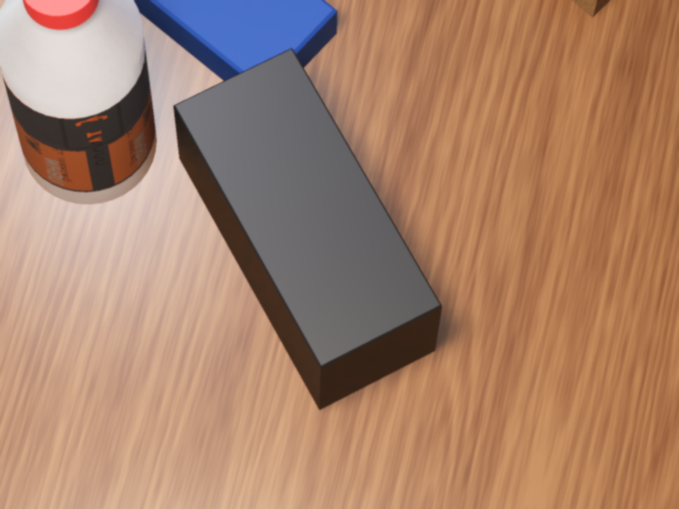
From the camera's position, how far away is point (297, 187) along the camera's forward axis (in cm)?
110.5

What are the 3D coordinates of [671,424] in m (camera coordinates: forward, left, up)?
(1.137, -0.141, -0.072)

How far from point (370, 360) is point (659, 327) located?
0.13 m

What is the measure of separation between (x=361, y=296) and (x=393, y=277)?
15 mm

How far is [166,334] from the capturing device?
3.763 feet

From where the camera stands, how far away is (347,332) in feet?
3.56

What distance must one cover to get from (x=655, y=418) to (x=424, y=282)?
124 mm

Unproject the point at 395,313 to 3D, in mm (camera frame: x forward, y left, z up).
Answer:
(1087, -23, -24)

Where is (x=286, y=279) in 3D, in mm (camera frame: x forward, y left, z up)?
(1091, 22, -10)

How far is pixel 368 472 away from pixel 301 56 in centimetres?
18.7

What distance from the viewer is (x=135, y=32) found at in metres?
1.06

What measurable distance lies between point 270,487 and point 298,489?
12 millimetres

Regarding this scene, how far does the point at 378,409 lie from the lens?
113.7 cm

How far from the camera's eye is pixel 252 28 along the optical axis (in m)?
1.17

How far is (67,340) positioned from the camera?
114.5cm

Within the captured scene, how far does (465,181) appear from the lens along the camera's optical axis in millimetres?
1173

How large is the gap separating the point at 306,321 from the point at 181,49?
169mm

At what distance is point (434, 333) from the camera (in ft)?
3.68

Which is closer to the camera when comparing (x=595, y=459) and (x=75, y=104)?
(x=75, y=104)

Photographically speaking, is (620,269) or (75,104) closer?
(75,104)
